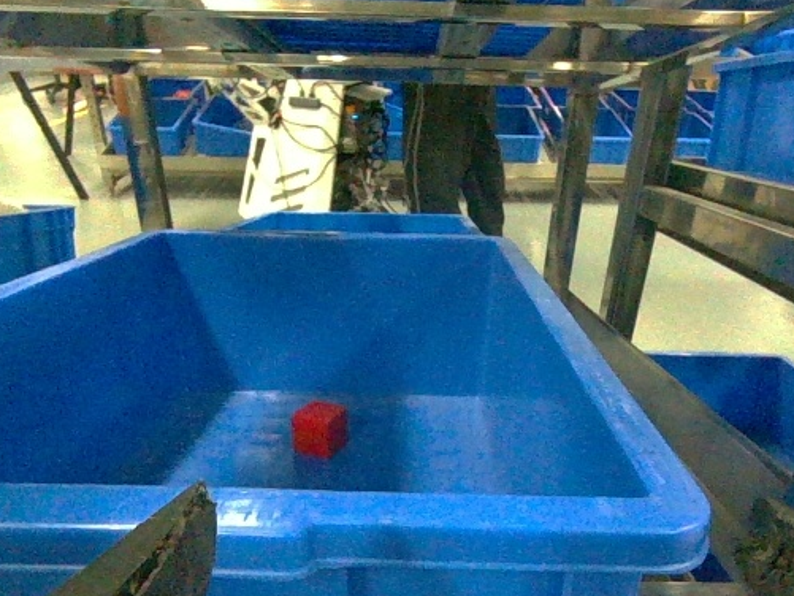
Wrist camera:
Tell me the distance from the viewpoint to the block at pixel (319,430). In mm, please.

538 millimeters from the camera.

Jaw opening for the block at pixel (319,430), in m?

That'd be about 0.046 meters.

